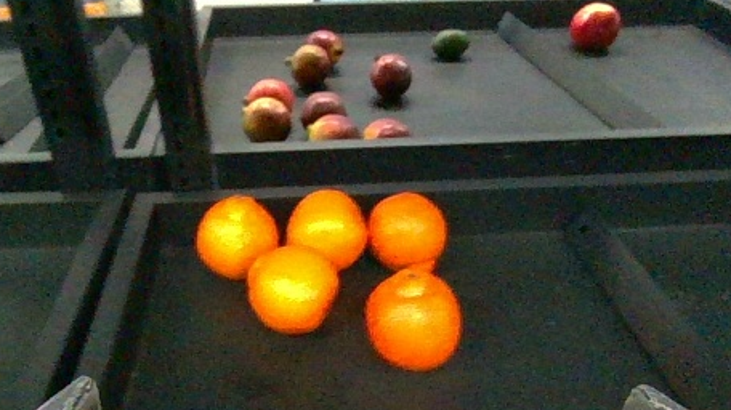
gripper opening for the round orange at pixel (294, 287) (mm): 95
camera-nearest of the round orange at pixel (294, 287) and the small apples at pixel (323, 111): round orange
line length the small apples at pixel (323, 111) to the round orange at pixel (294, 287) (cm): 51.2
